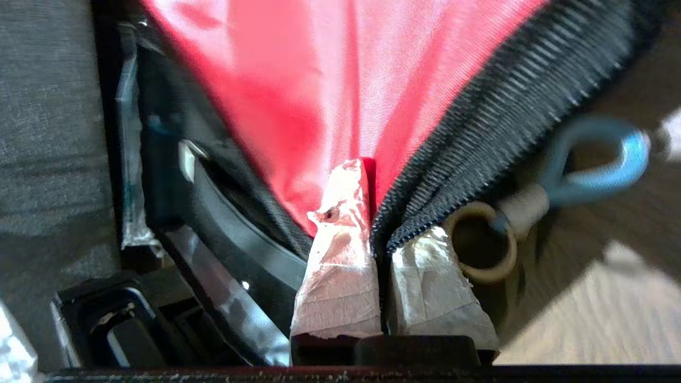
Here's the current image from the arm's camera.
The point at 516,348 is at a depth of 30 centimetres.
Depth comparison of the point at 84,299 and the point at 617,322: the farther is the point at 84,299.
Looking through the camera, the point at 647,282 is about 23 centimetres away.
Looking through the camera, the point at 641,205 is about 22 centimetres away.
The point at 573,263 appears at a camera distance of 25 centimetres.
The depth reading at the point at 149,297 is 40 centimetres.
